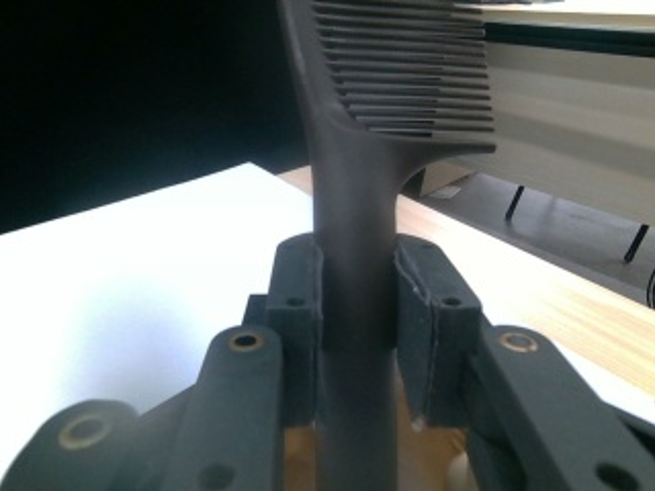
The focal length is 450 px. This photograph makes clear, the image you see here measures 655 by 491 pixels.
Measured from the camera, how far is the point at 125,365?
0.24 m

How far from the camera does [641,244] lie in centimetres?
148.9

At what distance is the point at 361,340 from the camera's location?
0.286ft

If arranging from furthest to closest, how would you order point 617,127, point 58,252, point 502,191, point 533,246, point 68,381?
point 502,191, point 533,246, point 617,127, point 58,252, point 68,381

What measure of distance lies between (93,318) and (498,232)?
156.4cm

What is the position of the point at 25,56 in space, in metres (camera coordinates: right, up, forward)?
(-0.254, 0.160, 0.363)

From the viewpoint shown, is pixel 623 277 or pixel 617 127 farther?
pixel 623 277

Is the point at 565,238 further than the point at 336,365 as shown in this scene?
Yes

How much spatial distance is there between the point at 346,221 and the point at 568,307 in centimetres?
27.2

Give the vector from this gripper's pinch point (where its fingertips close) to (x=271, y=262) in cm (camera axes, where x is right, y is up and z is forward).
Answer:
(-4.6, -0.4, 20.6)

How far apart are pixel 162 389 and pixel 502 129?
1443 millimetres

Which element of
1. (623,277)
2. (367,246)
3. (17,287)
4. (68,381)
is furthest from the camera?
(623,277)

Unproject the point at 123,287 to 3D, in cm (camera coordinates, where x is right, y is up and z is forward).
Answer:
(-13.9, -2.9, 29.8)

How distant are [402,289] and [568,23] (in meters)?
1.11

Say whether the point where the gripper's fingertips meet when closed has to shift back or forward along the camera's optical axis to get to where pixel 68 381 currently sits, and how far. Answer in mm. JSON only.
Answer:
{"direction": "forward", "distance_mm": 115}

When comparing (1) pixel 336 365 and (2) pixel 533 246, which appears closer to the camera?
(1) pixel 336 365

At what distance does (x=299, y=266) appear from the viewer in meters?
0.08

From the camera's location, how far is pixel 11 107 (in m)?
0.37

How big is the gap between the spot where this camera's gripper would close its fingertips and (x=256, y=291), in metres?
0.19

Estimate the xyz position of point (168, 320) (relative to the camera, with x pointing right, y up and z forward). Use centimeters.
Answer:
(-9.7, -4.6, 26.8)

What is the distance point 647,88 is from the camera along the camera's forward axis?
1087mm

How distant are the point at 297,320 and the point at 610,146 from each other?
138.2 centimetres

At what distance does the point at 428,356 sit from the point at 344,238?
26 millimetres

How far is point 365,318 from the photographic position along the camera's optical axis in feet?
0.28

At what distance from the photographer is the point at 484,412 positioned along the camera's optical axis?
0.07 metres

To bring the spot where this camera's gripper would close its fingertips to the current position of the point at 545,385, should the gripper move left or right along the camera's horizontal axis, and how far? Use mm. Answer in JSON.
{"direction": "right", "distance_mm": 24}

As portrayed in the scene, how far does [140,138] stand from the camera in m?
0.45
